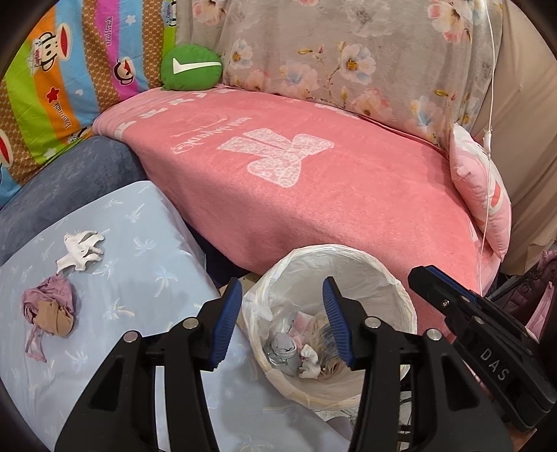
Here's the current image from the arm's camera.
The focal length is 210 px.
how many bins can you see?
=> just one
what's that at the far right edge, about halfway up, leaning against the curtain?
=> It's a pink and white patterned pillow.
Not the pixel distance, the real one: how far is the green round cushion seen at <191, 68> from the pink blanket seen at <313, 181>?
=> About 98.9 cm.
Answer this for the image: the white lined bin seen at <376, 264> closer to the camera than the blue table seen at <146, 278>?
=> No.
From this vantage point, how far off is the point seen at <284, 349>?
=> About 36.7 cm.
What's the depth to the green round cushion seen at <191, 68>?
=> About 80.8 cm.
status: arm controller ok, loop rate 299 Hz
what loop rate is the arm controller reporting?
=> The arm controller is reporting a loop rate of 299 Hz.
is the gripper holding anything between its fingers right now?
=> no, it's empty
